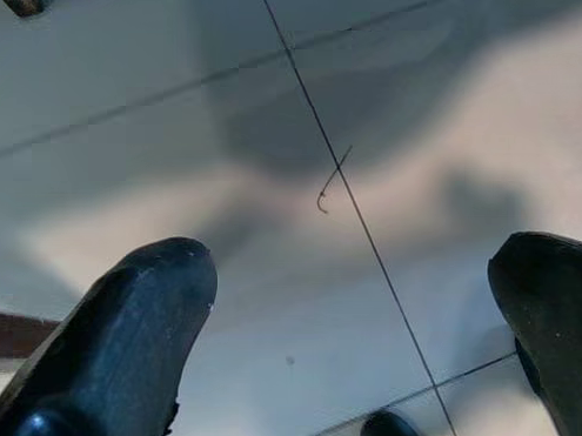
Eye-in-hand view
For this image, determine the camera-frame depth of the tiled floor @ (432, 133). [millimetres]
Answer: Around 783 millimetres.
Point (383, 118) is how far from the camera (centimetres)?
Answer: Around 79.4 centimetres.
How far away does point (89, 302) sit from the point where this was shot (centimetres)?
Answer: Around 7.0 centimetres.
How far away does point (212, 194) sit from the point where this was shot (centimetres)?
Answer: Around 77.9 centimetres.
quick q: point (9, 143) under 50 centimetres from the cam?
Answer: No.
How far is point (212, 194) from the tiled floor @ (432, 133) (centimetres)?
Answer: Around 37.3 centimetres.
